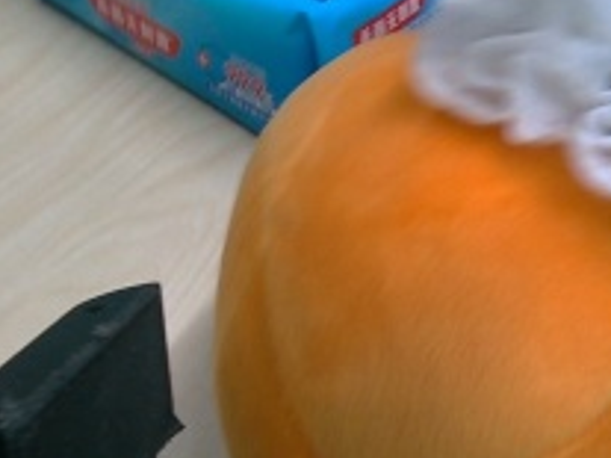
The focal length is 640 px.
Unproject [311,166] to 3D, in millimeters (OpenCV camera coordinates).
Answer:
(1, -10, 104)

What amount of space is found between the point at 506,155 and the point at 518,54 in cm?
1.5

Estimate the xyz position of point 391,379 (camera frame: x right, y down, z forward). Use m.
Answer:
(0.012, 0.020, 0.084)

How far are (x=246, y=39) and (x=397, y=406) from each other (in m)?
0.198

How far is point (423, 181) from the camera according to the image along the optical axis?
0.095 meters

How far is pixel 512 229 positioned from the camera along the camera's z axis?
0.089 meters

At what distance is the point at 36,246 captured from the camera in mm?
228

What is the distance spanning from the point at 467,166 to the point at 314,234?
0.025 metres

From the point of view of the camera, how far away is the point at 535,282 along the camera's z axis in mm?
84

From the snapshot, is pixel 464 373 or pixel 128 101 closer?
pixel 464 373

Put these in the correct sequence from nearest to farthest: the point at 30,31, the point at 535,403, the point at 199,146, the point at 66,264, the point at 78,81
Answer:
the point at 535,403 < the point at 66,264 < the point at 199,146 < the point at 78,81 < the point at 30,31

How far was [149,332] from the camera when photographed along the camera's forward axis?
93 mm

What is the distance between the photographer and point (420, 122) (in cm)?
10.1

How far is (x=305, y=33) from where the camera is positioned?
237 mm

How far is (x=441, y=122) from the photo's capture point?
0.327 ft

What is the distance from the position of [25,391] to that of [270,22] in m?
0.197

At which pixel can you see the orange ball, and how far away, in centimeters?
[467, 373], 8.0 centimeters

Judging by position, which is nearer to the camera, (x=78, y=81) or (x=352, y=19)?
(x=352, y=19)
